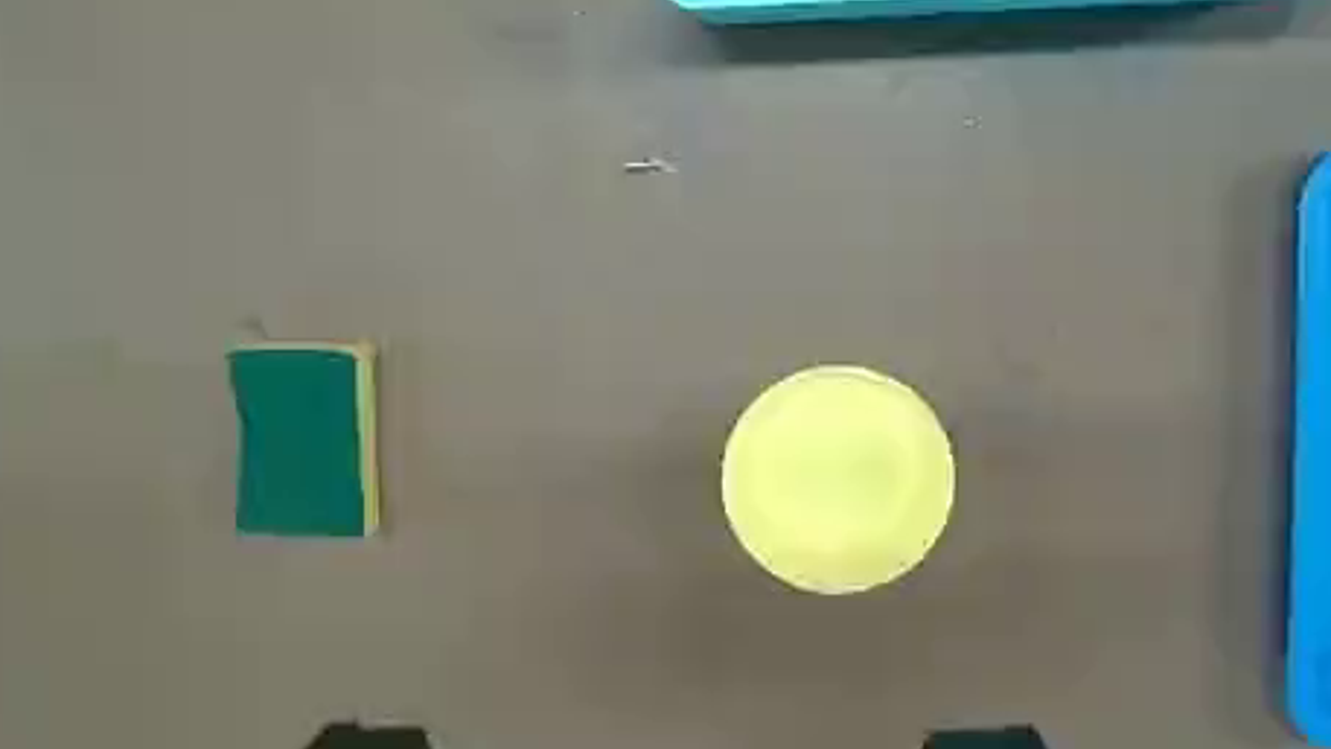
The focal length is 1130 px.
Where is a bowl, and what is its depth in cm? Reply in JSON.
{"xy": [837, 482], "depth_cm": 60.0}
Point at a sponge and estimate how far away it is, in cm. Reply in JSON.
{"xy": [301, 438], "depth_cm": 61.4}
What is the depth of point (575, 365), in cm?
61.2
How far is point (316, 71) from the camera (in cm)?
58.8
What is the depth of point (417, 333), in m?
0.609
